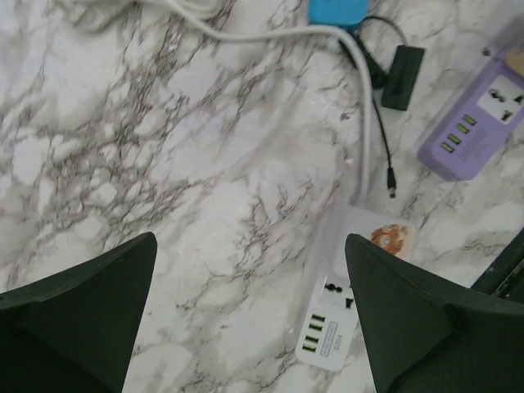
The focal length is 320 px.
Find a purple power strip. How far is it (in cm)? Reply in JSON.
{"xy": [479, 123], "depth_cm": 29.0}
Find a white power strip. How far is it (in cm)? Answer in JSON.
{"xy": [332, 317], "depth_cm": 30.4}
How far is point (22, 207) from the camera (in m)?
0.359
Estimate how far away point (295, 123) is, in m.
0.333
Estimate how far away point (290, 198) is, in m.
0.335
